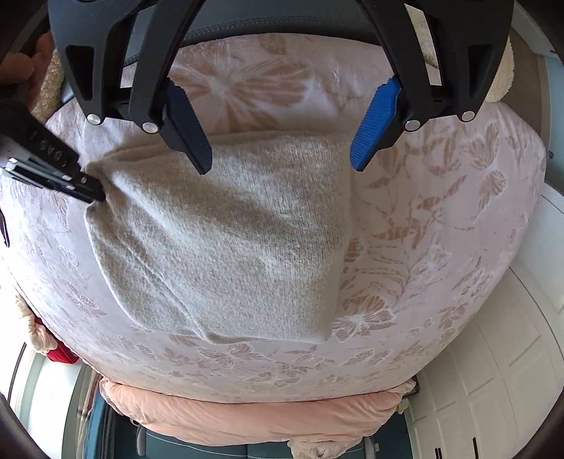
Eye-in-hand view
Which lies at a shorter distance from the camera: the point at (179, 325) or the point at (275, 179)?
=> the point at (275, 179)
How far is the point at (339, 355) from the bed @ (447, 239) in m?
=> 0.330 meters
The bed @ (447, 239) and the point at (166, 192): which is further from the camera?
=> the bed @ (447, 239)
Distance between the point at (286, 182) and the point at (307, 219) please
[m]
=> 0.030 meters
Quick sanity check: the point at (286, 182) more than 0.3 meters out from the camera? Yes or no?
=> no
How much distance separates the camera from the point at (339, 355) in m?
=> 0.407 meters
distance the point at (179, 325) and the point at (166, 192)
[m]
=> 0.179 meters
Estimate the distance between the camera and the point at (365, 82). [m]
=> 0.146 meters
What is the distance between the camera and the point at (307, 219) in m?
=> 0.151 meters
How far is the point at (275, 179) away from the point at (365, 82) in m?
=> 0.121 meters
